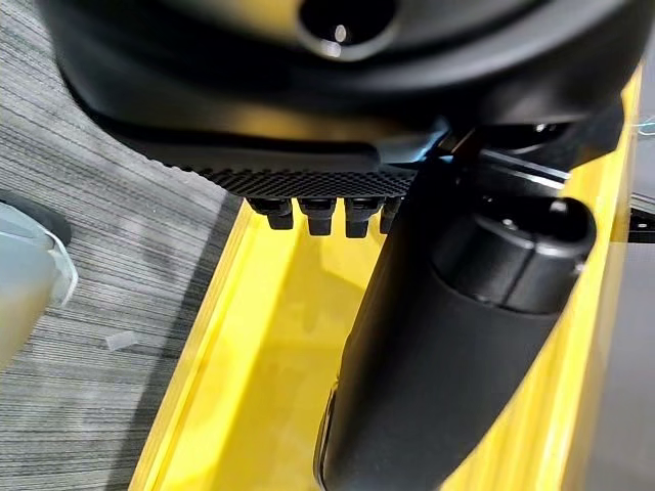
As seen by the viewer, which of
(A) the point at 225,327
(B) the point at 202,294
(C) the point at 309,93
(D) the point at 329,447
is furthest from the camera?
(B) the point at 202,294

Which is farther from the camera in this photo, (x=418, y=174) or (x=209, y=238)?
(x=209, y=238)

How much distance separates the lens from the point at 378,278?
0.250ft

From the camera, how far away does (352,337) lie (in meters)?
0.092

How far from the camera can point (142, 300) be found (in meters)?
0.557

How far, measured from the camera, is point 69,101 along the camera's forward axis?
47.3cm

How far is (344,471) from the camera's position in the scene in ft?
0.335

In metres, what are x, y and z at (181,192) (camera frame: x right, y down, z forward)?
(-0.308, -0.121, 0.593)

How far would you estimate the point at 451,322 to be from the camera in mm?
64

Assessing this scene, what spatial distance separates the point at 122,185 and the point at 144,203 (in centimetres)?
4.2

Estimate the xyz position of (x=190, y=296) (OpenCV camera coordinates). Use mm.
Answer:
(-301, 80, 613)

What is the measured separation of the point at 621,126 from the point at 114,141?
653 millimetres

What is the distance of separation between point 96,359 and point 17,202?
26.8cm

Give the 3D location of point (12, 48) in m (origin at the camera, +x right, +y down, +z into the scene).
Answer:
(-0.468, -0.294, 0.419)

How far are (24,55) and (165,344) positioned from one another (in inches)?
19.54

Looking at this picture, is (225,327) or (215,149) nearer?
(215,149)

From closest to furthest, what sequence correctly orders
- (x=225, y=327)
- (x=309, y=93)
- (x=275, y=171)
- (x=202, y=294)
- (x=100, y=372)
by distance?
(x=309, y=93) → (x=275, y=171) → (x=225, y=327) → (x=100, y=372) → (x=202, y=294)

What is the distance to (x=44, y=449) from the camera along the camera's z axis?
469 mm

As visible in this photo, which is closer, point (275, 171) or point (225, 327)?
point (275, 171)

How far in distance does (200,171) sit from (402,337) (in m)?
0.061

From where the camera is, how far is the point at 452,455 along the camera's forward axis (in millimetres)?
86

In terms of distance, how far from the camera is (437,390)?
7.5 cm

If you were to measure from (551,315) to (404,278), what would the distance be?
3.0 cm
